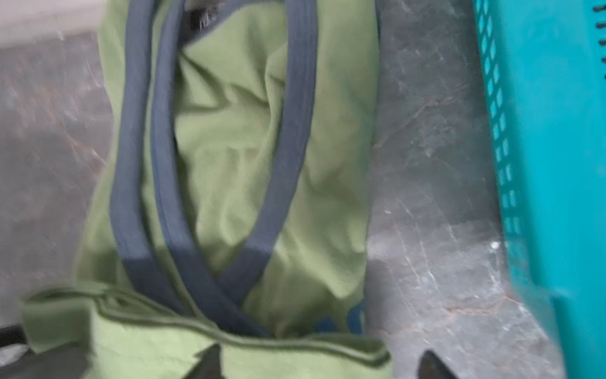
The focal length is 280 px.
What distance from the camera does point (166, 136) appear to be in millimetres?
186

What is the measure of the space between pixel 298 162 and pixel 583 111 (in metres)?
0.127

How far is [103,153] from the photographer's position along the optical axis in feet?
0.655

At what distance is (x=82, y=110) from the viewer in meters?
0.208

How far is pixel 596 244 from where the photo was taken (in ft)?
0.163

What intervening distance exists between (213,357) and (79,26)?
240 mm

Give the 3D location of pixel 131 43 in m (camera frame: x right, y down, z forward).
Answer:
(-0.106, -0.085, 0.188)

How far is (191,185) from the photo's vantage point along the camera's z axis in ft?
0.594

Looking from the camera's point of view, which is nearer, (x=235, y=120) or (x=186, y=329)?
(x=186, y=329)

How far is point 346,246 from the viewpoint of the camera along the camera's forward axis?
0.519ft

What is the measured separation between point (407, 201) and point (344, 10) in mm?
104

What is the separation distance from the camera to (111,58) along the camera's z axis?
0.651ft

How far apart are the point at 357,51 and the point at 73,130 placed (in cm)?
19.6

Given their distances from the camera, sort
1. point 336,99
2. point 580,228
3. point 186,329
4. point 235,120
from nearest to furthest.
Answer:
point 580,228 < point 186,329 < point 336,99 < point 235,120

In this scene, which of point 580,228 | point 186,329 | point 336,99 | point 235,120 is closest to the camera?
point 580,228

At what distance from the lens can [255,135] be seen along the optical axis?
17.5cm

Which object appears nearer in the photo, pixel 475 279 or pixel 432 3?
pixel 475 279

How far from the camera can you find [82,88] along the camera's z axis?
0.210 m

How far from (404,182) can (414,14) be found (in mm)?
93

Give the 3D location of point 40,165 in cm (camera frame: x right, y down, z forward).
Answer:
(-18.0, -1.5, 21.0)

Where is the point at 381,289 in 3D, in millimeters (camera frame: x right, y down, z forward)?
(44, 52, 152)

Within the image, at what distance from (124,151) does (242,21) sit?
10.6 centimetres
